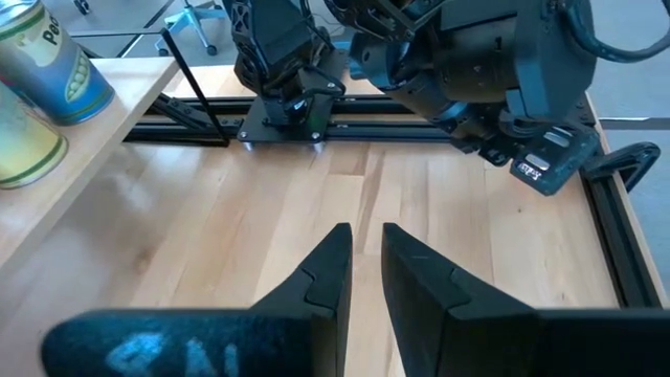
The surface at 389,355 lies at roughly 29.5 cm from the camera.
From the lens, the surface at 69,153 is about 31.8 cm away.
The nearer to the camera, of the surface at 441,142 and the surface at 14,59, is the surface at 14,59.
